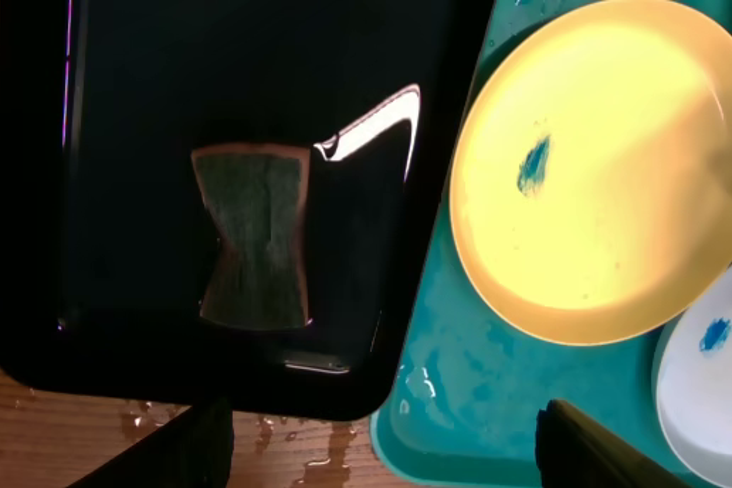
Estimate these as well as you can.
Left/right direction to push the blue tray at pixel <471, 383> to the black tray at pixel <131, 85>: left.
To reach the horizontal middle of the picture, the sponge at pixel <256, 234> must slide right.
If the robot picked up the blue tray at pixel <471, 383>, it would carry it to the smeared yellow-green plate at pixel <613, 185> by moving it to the right in the frame.
